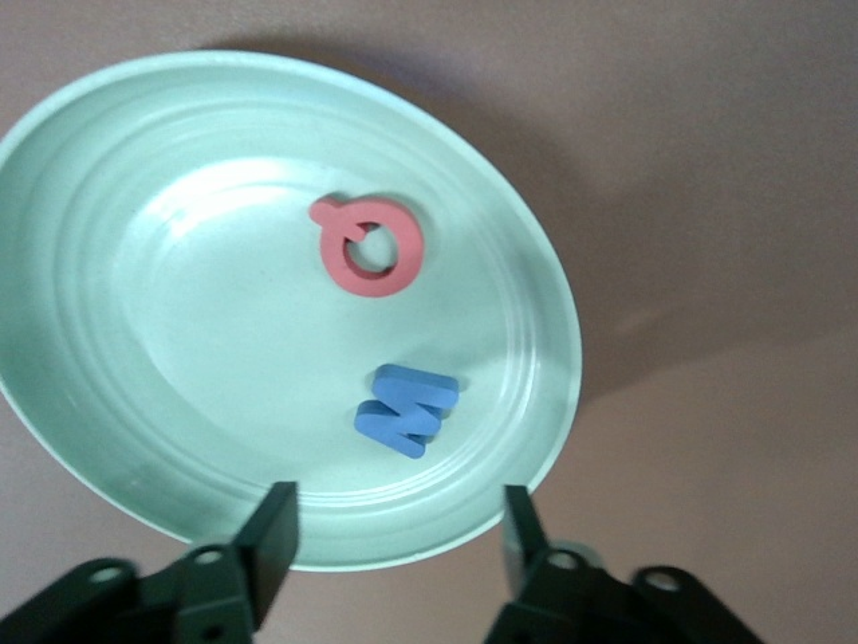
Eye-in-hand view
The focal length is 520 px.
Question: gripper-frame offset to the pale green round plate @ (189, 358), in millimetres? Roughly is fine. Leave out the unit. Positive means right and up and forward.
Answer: [-84, +47, +40]

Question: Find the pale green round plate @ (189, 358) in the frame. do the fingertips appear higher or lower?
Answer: lower

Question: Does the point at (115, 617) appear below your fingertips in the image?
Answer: yes

